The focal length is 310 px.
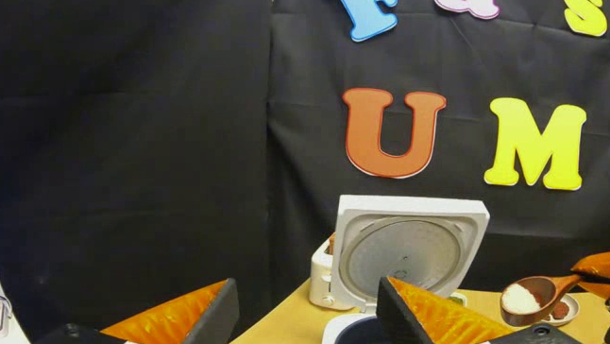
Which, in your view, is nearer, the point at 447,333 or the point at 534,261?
the point at 447,333

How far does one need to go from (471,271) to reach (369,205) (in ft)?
2.19

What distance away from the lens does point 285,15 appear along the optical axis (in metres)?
0.96

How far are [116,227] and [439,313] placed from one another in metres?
0.80

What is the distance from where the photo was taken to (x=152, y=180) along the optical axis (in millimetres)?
739

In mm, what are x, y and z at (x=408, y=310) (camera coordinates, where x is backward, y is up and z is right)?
(-110, -68, 43)

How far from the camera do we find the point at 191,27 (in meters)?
0.73

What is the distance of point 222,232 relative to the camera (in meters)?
0.93

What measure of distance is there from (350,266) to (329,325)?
12.6 centimetres

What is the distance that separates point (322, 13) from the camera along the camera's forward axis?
93.9 cm

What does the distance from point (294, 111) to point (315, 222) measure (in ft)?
1.44

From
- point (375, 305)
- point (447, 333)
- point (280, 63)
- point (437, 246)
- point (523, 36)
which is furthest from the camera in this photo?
point (280, 63)

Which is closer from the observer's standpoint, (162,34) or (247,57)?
(162,34)

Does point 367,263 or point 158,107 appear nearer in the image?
point 367,263

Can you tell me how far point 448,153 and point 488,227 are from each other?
29.3 cm

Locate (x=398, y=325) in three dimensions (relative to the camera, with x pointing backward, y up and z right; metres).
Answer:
(-0.112, -0.077, 0.040)

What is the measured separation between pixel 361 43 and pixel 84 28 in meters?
0.84

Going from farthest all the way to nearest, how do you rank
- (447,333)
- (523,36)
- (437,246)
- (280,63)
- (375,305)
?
(280,63)
(523,36)
(375,305)
(437,246)
(447,333)

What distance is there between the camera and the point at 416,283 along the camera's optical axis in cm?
46.5

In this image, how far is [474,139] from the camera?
2.608 ft

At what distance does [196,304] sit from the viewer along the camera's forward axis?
11.7 centimetres

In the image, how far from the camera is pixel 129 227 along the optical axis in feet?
2.29

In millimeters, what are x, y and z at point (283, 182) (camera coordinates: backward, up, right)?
(-1055, -44, -75)
